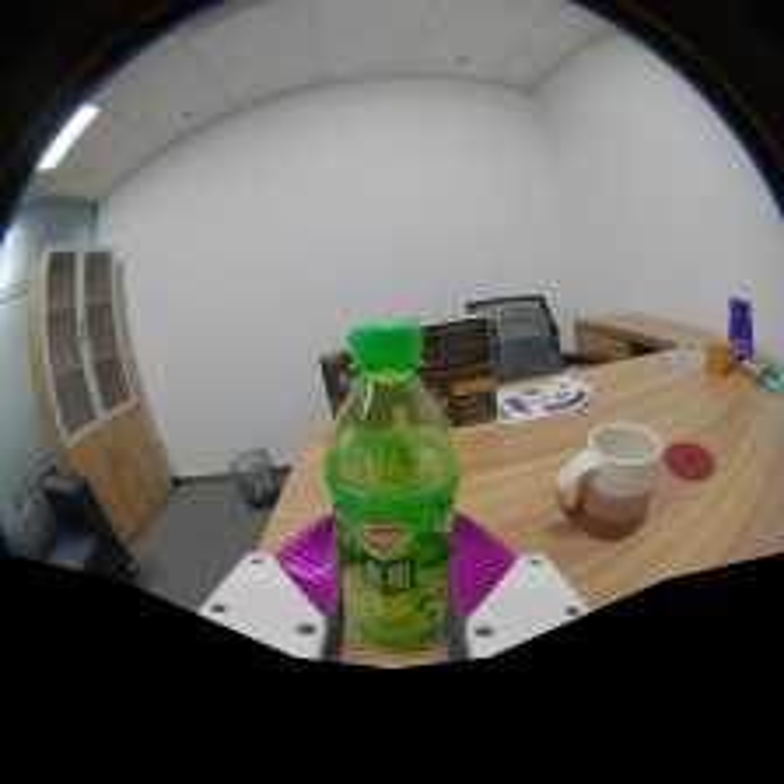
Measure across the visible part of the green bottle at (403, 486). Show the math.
Physical size: about 4.1 cm
Endpoints: (330, 486), (456, 486)
Apparent size = 456 - 330 = 126 px
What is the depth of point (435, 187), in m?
1.42
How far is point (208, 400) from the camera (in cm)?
168.8
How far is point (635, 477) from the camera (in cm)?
17.3
